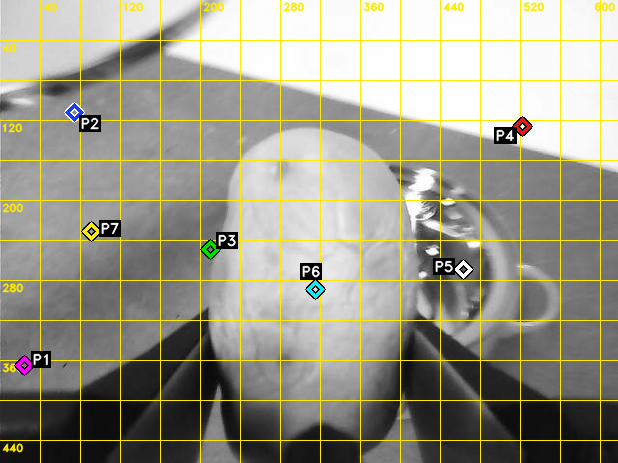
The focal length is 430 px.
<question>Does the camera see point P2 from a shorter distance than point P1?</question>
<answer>No</answer>
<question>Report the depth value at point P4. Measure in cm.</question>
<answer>About 70 centimetres</answer>
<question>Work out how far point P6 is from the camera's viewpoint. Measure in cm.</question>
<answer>About 9 centimetres</answer>
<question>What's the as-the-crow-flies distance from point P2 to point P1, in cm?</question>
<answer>About 49 centimetres</answer>
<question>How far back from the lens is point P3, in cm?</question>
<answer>About 56 centimetres</answer>
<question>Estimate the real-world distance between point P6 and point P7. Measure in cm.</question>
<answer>About 58 centimetres</answer>
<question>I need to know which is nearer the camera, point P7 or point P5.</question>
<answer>Point P5</answer>
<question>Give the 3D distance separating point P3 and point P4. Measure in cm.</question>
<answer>About 52 centimetres</answer>
